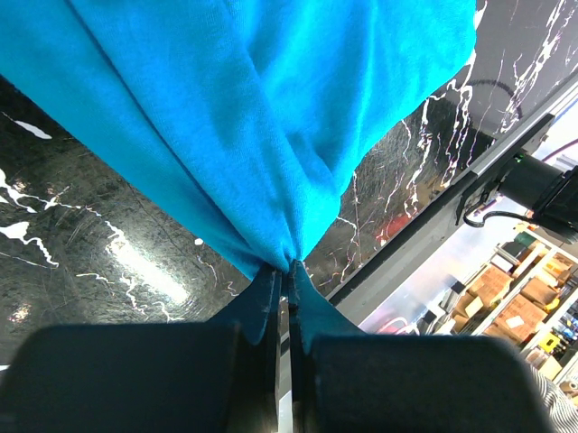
Check: the spot at (x=112, y=193) nearer than 7 centimetres to camera?
=> No.
Tell me by how much the spot at (x=90, y=313) is farther from the camera than the spot at (x=112, y=161).
=> ~6.4 centimetres.
What's the depth of the spot at (x=203, y=175) in this frame?
=> ~11.4 centimetres.
Say the depth of the spot at (x=553, y=66).
=> ~39.5 centimetres.
how far apart the spot at (x=90, y=313) and the spot at (x=112, y=193)
=> ~7.0 centimetres.
